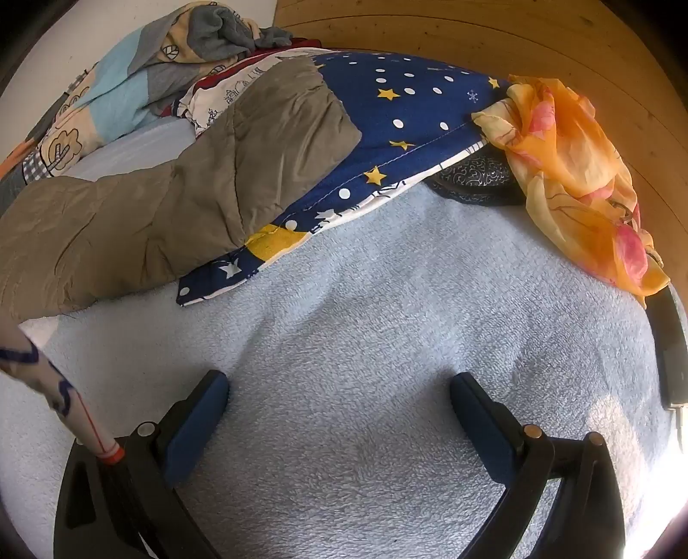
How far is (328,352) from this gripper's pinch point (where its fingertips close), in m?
0.012

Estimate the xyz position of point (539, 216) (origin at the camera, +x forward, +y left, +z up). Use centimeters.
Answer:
(16.2, -16.2, 6.5)

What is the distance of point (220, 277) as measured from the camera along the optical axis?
5.29 inches

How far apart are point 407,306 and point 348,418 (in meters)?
0.067

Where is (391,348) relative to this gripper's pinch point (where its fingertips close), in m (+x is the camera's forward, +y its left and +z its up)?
(-0.001, -0.025, 0.011)

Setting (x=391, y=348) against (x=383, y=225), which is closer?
(x=391, y=348)

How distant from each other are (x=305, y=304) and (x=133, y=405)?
0.111 metres

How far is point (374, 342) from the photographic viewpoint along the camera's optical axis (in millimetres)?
130

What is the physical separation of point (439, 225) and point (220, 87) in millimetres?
453

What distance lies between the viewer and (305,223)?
145mm

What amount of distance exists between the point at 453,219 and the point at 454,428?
0.473ft

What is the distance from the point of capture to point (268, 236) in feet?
0.471

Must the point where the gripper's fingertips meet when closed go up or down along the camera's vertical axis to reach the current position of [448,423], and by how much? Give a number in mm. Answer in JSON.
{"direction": "down", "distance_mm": 22}

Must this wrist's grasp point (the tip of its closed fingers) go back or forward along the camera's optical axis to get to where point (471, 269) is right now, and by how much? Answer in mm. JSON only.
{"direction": "forward", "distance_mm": 23}

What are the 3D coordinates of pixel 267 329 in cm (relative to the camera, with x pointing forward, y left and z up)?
(13.3, 3.7, -1.7)

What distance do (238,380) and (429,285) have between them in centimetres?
11.5

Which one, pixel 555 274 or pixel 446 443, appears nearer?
pixel 446 443

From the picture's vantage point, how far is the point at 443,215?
18.1 cm

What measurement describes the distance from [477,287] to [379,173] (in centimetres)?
9.1

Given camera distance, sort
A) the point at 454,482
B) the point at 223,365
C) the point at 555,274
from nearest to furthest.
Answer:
the point at 454,482, the point at 223,365, the point at 555,274

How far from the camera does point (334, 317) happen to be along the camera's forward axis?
0.452 feet

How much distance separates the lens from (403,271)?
15.4cm

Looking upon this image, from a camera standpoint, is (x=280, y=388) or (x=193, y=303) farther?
(x=193, y=303)

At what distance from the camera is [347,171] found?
0.143 m

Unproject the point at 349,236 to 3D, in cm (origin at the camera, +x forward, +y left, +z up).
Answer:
(16.8, -0.7, 3.9)

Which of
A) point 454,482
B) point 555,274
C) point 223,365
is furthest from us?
point 555,274

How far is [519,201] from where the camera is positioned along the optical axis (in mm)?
186
